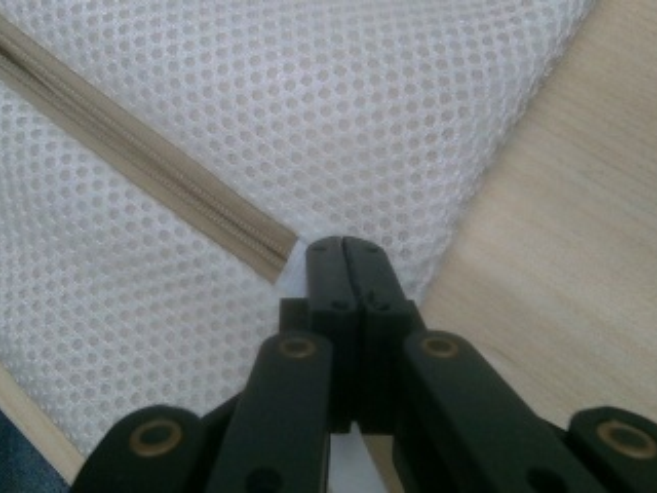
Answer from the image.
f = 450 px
Prompt: From where this photo was taken, how far away is the point at column 413, row 399?
Response: ~63 mm

Prompt: Need the farther of the point at column 134, row 337 and the point at column 274, row 35 from the camera.
Response: the point at column 274, row 35

Prompt: Give the depth of the point at column 485, row 130 relative to the camera.
Response: ~109 mm

